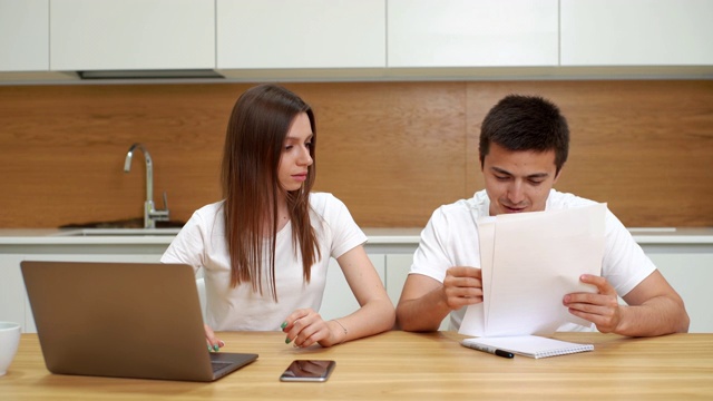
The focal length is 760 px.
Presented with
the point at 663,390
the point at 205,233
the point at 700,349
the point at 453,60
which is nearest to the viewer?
the point at 663,390

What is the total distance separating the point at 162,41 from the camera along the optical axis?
9.97 ft

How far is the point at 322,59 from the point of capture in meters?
3.01

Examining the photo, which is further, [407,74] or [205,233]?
[407,74]

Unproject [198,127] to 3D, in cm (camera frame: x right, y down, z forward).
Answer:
(-70, -33, 339)

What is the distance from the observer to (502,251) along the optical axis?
1324 mm

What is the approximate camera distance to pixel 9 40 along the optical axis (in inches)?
121

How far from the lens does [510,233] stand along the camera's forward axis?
4.31ft

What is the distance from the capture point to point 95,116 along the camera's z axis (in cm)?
341

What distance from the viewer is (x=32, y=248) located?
2865 millimetres

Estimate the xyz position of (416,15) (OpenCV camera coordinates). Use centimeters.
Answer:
(23, -73, 299)

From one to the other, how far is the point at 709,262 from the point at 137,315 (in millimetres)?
2280

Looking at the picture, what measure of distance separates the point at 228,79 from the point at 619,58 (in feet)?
5.38

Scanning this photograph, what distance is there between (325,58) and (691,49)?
1.43m

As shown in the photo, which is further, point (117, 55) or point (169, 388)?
point (117, 55)

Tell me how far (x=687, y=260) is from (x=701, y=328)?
25 cm

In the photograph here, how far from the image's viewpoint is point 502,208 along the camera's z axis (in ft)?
5.91

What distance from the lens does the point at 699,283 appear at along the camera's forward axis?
274 centimetres

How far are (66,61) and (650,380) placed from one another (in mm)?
2648

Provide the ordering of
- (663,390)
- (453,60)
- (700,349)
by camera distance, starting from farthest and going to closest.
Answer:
(453,60)
(700,349)
(663,390)

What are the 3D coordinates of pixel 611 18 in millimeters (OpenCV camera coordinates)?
(989, -708, 2955)

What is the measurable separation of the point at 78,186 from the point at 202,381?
2519mm
